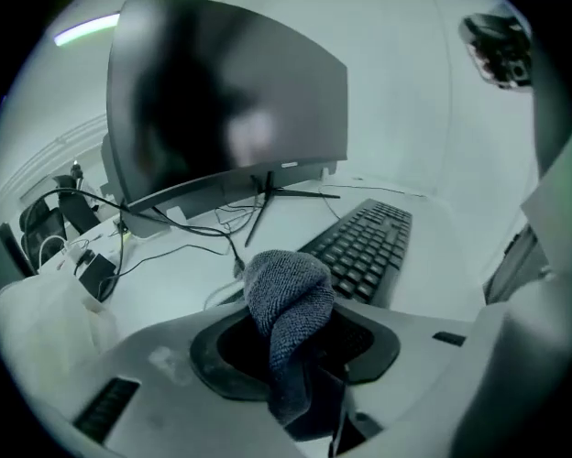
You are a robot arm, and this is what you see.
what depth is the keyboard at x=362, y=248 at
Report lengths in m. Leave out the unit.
0.186
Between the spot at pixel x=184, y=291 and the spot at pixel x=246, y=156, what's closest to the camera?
spot at pixel x=184, y=291
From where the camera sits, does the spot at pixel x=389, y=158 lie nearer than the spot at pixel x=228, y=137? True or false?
false
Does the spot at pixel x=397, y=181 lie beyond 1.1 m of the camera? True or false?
false
